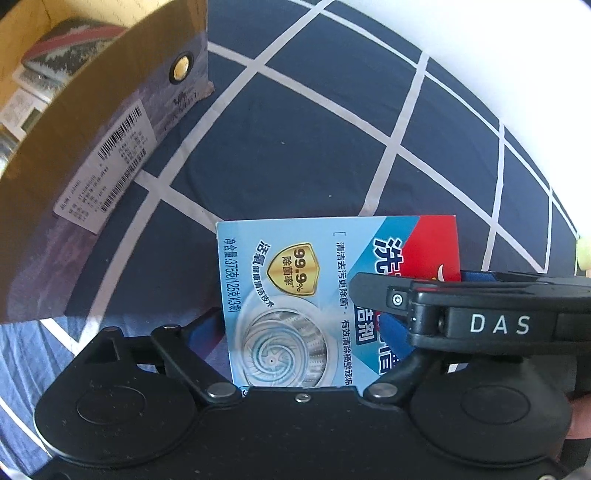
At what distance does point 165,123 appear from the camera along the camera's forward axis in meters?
0.177

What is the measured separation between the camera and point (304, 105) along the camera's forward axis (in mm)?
226

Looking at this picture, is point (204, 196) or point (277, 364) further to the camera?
point (204, 196)

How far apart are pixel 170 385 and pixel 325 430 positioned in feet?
0.131

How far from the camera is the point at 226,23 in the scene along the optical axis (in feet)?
0.729

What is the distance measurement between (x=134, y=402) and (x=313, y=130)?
0.228 meters

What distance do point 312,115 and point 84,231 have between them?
0.208m

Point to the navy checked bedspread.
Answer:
(314, 147)

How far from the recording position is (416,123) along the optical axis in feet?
0.837

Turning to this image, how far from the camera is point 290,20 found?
0.242 m

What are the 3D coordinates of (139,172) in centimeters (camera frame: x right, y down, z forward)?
(-12.9, -5.7, 18.5)

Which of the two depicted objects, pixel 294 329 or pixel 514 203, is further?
pixel 514 203

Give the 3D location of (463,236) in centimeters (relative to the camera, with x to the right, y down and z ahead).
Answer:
(16.7, -0.8, 25.0)

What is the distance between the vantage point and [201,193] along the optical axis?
0.640 feet

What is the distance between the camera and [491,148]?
0.286m

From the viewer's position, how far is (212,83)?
0.201m

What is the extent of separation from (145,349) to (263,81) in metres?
0.235

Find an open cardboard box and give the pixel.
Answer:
[74,166]
